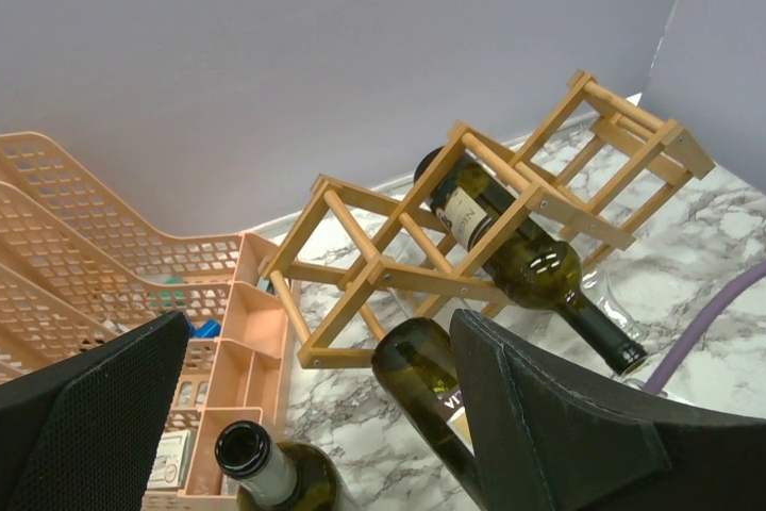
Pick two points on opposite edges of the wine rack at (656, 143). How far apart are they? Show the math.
Physical span ≈ 38.2 cm
Edges: (320, 281), (687, 131)
Span in the image = √((687 − 320)² + (281 − 131)²) = 396 px
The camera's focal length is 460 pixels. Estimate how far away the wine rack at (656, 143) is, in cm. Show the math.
Distance from the camera = focal length × physical span ÷ span in the image = 460 × 38.2 ÷ 396 = 44.4 cm
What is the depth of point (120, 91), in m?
0.537
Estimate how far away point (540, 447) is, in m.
0.087
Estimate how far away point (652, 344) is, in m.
0.531
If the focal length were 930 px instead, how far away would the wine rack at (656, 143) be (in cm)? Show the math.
Distance from the camera = focal length × physical span ÷ span in the image = 930 × 38.2 ÷ 396 = 89.7 cm
